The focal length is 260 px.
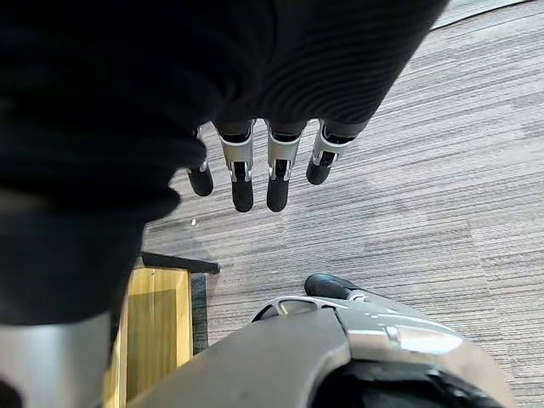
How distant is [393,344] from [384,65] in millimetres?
89

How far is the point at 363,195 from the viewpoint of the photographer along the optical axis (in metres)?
0.555

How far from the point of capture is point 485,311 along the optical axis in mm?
442

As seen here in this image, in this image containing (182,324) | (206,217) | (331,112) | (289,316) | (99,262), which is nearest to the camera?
(99,262)

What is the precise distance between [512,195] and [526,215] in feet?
0.134

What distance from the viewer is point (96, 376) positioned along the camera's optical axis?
0.204ft

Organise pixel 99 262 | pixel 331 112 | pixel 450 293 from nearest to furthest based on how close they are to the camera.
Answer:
pixel 99 262 < pixel 331 112 < pixel 450 293

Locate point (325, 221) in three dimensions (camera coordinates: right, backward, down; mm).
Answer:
(135, -571, 16)

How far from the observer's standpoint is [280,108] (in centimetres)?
7.7

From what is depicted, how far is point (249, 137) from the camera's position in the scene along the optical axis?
0.382ft

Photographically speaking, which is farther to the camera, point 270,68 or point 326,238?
point 326,238

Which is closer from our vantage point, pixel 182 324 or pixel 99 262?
pixel 99 262

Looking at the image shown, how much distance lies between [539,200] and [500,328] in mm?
238

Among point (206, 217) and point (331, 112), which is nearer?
point (331, 112)

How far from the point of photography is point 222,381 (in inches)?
2.45

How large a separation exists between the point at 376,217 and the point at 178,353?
1.624 ft

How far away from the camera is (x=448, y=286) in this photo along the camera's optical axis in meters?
0.468

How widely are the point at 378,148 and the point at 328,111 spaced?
0.547 meters

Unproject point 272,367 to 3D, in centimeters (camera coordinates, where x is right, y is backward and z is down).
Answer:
(0.2, -7.6, 4.5)

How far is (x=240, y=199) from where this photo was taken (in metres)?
0.167

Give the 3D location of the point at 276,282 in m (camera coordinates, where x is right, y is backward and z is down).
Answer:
(0.027, -0.579, 0.154)

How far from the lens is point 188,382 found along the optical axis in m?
0.061

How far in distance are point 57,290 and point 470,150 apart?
0.650m
